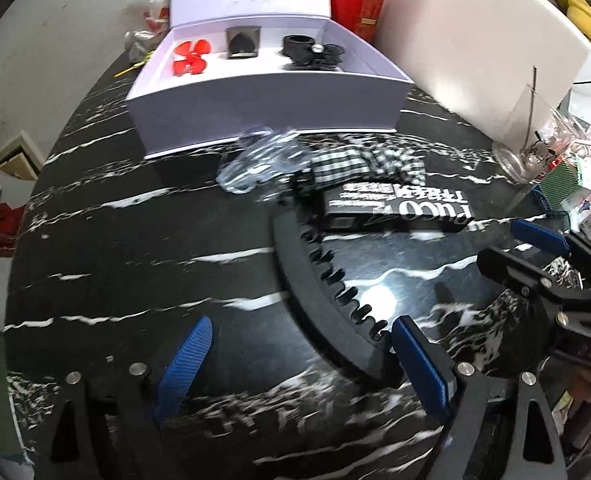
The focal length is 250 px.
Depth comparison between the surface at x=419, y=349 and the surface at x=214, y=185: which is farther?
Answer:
the surface at x=214, y=185
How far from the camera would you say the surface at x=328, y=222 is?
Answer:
5.8 inches
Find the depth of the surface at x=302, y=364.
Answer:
4.7 inches
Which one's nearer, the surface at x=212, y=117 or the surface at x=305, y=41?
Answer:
the surface at x=212, y=117
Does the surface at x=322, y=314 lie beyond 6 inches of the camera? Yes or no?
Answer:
no
